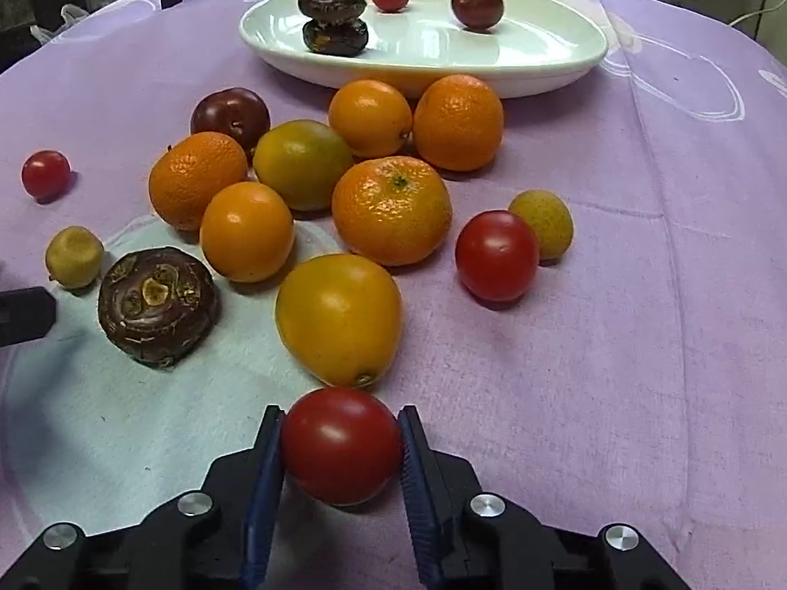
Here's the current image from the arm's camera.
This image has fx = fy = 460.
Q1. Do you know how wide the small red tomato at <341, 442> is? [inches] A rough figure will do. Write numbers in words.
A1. One inch.

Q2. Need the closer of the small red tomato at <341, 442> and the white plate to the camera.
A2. The small red tomato.

